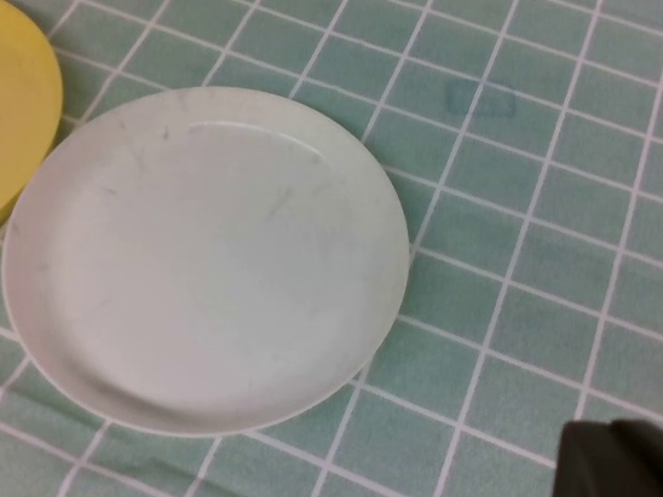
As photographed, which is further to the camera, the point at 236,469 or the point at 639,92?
the point at 639,92

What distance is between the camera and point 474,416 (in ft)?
1.105

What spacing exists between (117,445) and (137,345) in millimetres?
47

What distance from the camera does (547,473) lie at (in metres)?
0.327

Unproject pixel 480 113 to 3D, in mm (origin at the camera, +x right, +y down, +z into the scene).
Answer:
(86, -78, 426)

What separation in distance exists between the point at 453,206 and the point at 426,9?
0.475ft

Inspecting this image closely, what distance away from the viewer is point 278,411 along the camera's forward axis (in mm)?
326

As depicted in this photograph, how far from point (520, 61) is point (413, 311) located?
0.182 m

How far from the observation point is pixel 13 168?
37.6cm

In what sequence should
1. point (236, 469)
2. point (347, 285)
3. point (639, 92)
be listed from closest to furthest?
point (236, 469) → point (347, 285) → point (639, 92)

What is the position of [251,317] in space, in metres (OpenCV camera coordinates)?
(-0.039, 0.033, 0.351)

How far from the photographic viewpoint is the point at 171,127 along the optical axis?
0.396m

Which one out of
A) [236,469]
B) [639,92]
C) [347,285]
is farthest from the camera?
[639,92]

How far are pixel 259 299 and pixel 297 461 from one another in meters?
0.081

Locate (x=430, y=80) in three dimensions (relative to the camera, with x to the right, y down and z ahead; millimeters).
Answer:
(58, -99, 436)

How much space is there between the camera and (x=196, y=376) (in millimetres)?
335

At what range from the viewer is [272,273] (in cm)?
36.4

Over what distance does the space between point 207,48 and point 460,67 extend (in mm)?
150

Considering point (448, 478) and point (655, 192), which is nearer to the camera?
point (448, 478)

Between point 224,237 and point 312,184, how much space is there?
5.6 cm

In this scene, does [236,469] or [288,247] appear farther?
[288,247]

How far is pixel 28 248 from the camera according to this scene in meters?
0.348

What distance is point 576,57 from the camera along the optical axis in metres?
0.451
